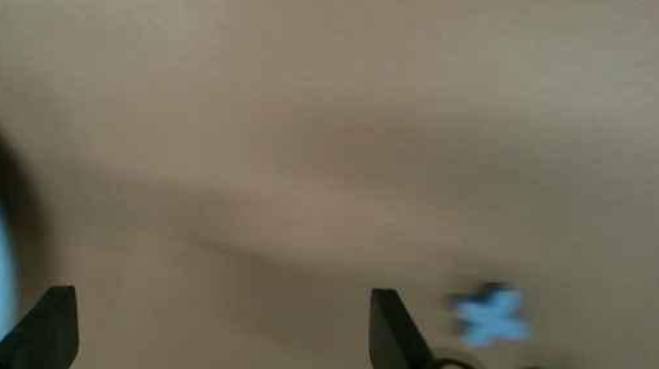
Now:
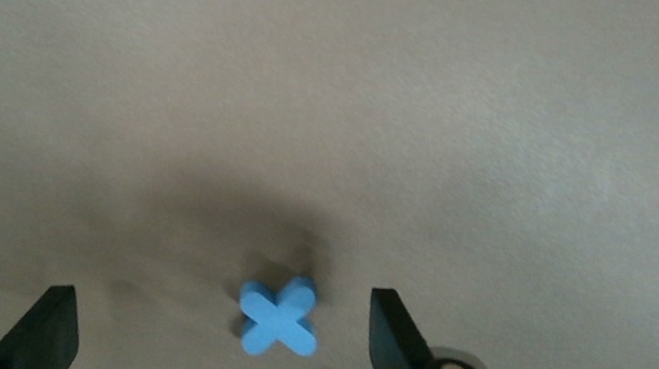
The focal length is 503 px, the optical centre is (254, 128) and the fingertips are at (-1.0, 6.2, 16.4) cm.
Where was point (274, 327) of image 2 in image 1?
[492, 324]
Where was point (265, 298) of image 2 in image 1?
[480, 305]
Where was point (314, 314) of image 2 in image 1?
[526, 309]
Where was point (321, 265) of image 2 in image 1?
[517, 275]
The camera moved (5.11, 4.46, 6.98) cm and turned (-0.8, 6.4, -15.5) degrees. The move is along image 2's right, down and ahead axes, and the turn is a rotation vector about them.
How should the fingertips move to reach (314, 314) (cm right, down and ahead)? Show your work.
Match in image 1: (526, 309)
Lens distortion: small
Corrected for the turn = (526, 309) rotated by (0.8, -6.4, 15.5) degrees = (404, 348)
Shift in x = 404 - 314 = 90 px
Pixels from centre = 404 - 254 = 150 px
Depth = (focal length · move right - pixels from centre · move ahead) / shift = (503 · 5.11 - 150 · 6.98) / 90 = (2570.33 - 1047) / 90 = 1523.33 / 90 = 16.9 cm
Right of the camera = (x - centre x) · depth / focal length = (314 - 254) · 16.9 / 503 = 2.0 cm
Down from the camera = (y - centre y) · depth / focal length = (314 - 128) · 16.9 / 503 = 6.2 cm
Offset = (right, down, depth) - fingertips = (2.0, 6.2, 16.9) - (-1.0, 6.2, 16.4) = (3.0, 0.0, 0.5) cm
Is that point where the fingertips would close? maybe
